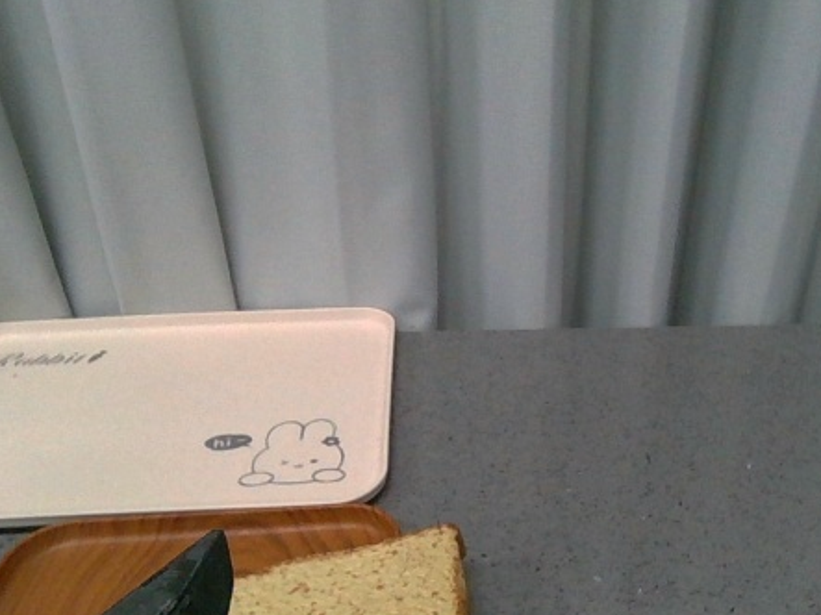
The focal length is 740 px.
Is the plate located at x=65, y=573 left or right of the robot hand?

Left

Along the gripper's forward direction, how far do the fingertips have left to the plate located at x=65, y=573?

Roughly 22.6 centimetres

How much higher or lower than the tool line is the plate located at x=65, y=573, as seen by the wrist camera?

Down: 23.0 centimetres

